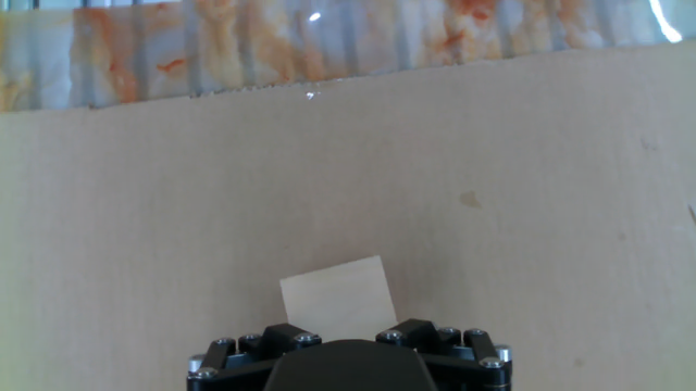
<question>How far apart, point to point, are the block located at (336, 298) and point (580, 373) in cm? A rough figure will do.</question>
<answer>18</answer>
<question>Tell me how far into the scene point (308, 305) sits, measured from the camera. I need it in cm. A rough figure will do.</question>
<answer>28</answer>
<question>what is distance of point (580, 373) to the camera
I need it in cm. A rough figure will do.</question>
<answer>34</answer>
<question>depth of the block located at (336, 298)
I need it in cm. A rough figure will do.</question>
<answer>28</answer>
